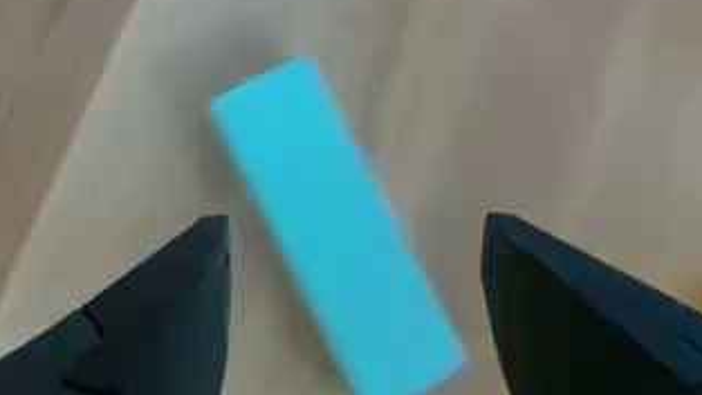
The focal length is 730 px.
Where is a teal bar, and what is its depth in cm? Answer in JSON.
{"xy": [337, 236], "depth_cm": 18.3}
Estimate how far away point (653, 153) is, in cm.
21.6
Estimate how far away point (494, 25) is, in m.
0.21
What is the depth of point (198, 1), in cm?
20.0
